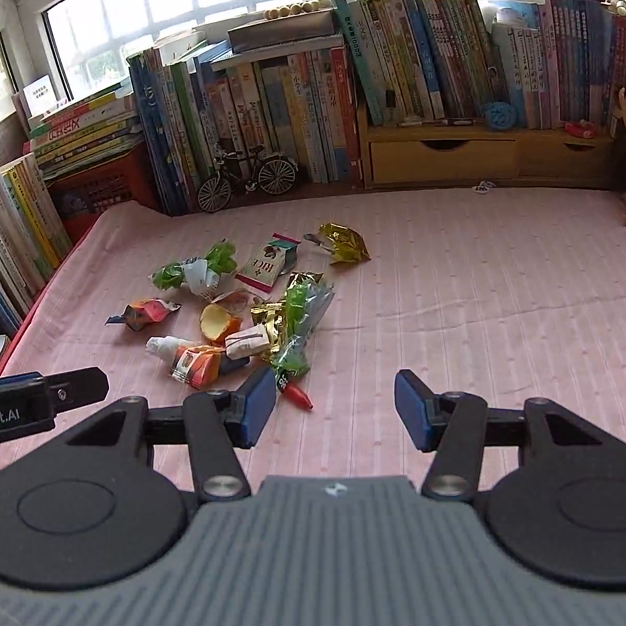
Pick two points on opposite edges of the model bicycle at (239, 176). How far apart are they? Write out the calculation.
True span: about 16.0 cm
Edges: (200, 187), (294, 161)
Span in the image = sqrt((294 - 200)^2 + (187 - 161)^2) = 98 px
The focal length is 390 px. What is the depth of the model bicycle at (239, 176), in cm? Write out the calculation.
Depth = focal length * true span / span in the image = 390 * 16.0 / 98 = 63.7 cm
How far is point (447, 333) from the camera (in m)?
0.380
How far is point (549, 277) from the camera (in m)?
0.415
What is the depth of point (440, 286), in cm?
42.8
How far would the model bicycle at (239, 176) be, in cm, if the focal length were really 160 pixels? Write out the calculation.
Depth = focal length * true span / span in the image = 160 * 16.0 / 98 = 26.1 cm
